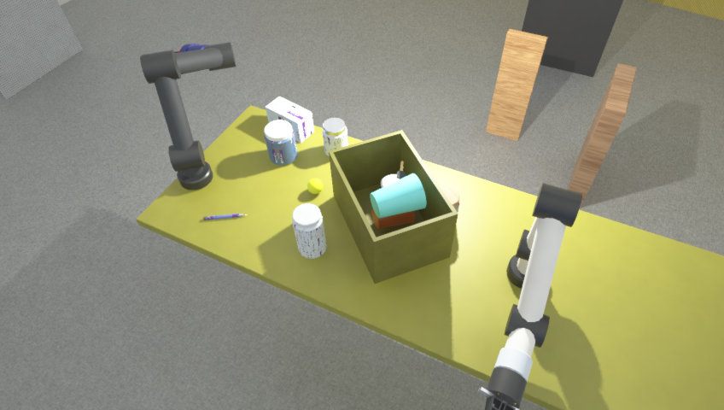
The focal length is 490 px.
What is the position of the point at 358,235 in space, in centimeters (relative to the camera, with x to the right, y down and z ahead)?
(-0.9, 7.3, 116.8)

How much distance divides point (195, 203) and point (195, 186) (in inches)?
2.01

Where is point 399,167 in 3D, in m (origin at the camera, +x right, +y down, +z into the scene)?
(0.102, -0.102, 1.337)

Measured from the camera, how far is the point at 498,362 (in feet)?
3.020

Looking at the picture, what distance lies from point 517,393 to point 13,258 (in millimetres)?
2158

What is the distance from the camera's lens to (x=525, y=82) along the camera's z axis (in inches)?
86.98

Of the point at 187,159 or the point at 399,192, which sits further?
the point at 187,159

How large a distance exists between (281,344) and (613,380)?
115.6cm

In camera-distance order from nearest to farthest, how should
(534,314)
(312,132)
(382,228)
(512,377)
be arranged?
(512,377) < (534,314) < (382,228) < (312,132)

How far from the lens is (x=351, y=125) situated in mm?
2582

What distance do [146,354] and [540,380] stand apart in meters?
1.420

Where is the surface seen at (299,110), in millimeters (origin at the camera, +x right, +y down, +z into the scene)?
(-188, -283, 1456)

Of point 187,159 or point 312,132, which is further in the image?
point 312,132

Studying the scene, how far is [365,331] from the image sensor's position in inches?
71.74

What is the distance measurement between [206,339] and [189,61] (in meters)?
1.040

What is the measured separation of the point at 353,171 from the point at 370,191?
0.296 ft

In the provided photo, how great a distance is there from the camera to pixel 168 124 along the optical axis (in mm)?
1268

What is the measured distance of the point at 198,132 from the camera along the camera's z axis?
2583 mm

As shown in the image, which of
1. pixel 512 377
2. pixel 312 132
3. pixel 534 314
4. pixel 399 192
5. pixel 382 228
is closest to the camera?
pixel 512 377

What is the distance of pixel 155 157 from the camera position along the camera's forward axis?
247.0cm

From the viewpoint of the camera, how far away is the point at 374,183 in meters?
1.347

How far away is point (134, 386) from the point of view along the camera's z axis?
171.5 centimetres
